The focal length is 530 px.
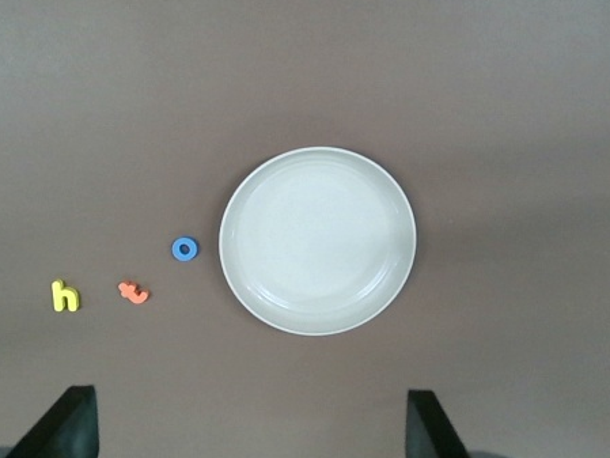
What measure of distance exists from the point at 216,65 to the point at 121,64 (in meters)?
0.090

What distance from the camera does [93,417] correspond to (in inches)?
5.81

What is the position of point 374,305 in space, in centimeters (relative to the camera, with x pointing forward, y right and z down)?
(55.9, 7.3, 8.0)

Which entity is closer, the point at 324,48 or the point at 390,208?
the point at 324,48

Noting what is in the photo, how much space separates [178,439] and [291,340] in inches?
7.04

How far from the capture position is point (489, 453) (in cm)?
64.1

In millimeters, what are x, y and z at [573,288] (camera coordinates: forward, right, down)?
(588, 297, 66)

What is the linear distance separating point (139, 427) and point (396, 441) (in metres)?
0.298

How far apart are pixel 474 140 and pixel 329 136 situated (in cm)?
14.9

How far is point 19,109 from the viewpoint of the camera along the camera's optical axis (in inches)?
19.47

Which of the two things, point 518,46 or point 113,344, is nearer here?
point 518,46

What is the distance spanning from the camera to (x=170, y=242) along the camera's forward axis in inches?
21.36

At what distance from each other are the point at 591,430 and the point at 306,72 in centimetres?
53.7

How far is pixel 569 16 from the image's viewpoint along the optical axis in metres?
0.508

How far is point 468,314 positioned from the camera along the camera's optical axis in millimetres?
588

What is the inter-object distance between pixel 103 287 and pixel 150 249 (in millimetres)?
66

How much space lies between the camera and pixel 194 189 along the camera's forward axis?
1.737 ft

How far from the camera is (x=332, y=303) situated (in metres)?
0.568

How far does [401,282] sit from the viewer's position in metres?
0.548

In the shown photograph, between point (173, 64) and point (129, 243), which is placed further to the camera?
point (129, 243)

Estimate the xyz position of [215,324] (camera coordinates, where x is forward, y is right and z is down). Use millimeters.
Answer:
(571, -97, 103)
